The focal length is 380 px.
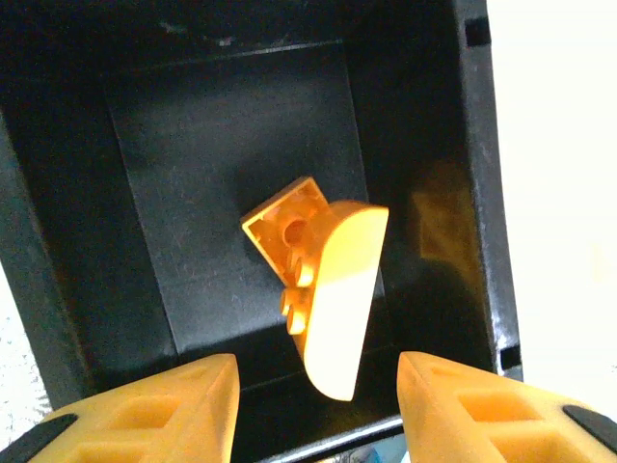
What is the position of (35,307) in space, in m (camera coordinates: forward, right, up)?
(0.078, -0.058, -0.016)

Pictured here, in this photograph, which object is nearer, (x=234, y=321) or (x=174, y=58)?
(x=174, y=58)

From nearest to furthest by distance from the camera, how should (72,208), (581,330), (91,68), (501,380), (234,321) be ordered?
(501,380) < (72,208) < (91,68) < (234,321) < (581,330)

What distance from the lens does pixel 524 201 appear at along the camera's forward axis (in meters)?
0.19

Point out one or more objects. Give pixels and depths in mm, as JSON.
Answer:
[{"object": "black tray", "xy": [58, 289], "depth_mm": 80}]

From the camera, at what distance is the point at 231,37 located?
13.3 centimetres

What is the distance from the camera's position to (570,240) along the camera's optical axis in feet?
0.66

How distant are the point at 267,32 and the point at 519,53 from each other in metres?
0.12

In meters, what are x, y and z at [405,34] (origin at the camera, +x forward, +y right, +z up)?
(0.113, 0.028, 0.060)

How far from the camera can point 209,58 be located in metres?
0.15

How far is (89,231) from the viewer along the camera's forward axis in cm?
10.2

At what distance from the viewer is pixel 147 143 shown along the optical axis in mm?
148

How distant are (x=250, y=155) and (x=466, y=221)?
0.09 m

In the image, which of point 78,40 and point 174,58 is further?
point 174,58

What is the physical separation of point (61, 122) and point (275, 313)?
11.0 centimetres

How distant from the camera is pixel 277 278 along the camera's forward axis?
0.17 m

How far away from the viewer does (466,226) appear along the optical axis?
0.347ft

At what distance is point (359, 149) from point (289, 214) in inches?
2.04
